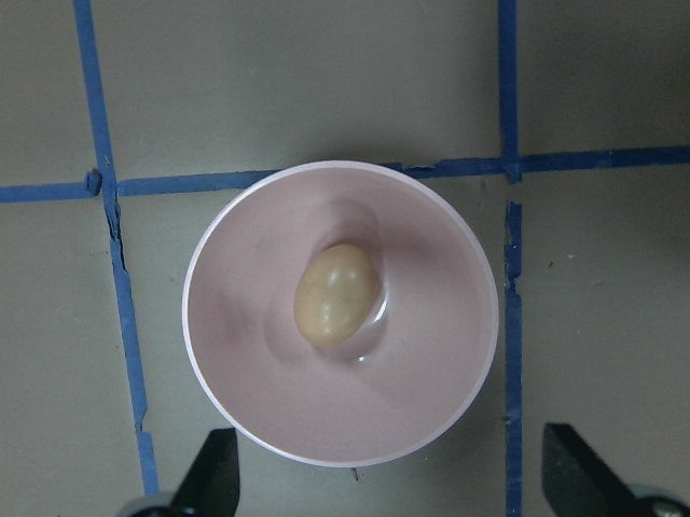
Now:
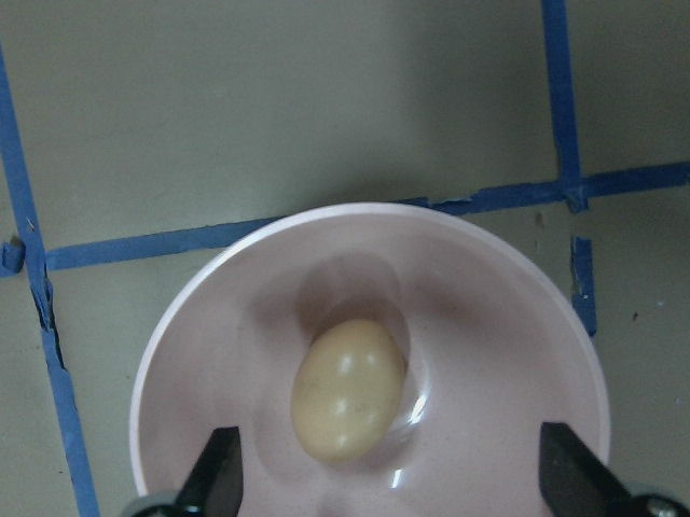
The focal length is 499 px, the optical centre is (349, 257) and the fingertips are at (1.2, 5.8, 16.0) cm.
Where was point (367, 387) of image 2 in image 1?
[348, 294]
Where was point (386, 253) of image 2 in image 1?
[366, 200]
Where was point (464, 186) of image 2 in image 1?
[429, 157]
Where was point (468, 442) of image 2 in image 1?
[415, 341]
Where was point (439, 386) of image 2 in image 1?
[399, 301]
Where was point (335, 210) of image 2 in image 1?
[327, 164]
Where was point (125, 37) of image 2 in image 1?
[185, 24]
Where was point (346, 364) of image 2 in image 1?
[334, 277]
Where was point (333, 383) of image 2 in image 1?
[324, 290]
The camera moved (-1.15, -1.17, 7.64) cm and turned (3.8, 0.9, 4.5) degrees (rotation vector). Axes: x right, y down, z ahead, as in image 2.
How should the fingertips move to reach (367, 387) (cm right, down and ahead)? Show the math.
In image 1: (348, 294)
Lens distortion: small
Without the rotation = (348, 294) rotated by (-3.8, -0.9, -4.5) degrees = (344, 328)
Parallax in y = 328 - 387 = -59 px
Pixels from centre = 328 - 257 = 71 px
Depth = (focal length * move down - pixels from centre * move ahead) / parallax = (499 * (-1.17) - 71 * 7.64) / (-59) = (-583.83 - 542.44) / (-59) = -1126.27 / (-59) = 19.1 cm
Right of the camera = (x - centre x) * depth / focal length = (367 - 349) * 19.1 / 499 = 0.7 cm
Down from the camera = (y - centre y) * depth / focal length = (387 - 257) * 19.1 / 499 = 5.0 cm
From the fingertips = (right, down, depth) - fingertips = (0.7, 5.0, 19.1) - (1.2, 5.8, 16.0) = (-0.5, -0.8, 3.1) cm
Would the fingertips close on that exact spot? no
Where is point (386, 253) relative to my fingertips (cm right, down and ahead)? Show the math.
In image 1: (366, 200)
Lens distortion: small
Without the rotation = (366, 200) rotated by (-3.8, -0.9, -4.5) degrees = (355, 232)
Parallax in x = 355 - 386 = -31 px
Pixels from centre = 355 - 349 = 6 px
Depth = (focal length * move right - pixels from centre * move ahead) / parallax = (499 * (-1.15) - 6 * 7.64) / (-31) = (-573.85 - 45.84) / (-31) = -619.69 / (-31) = 20.0 cm
Right of the camera = (x - centre x) * depth / focal length = (386 - 349) * 20.0 / 499 = 1.5 cm
Down from the camera = (y - centre y) * depth / focal length = (253 - 257) * 20.0 / 499 = -0.2 cm
From the fingertips = (right, down, depth) - fingertips = (1.5, -0.2, 20.0) - (1.2, 5.8, 16.0) = (0.3, -6.0, 4.0) cm
Would the fingertips close on that exact spot? no
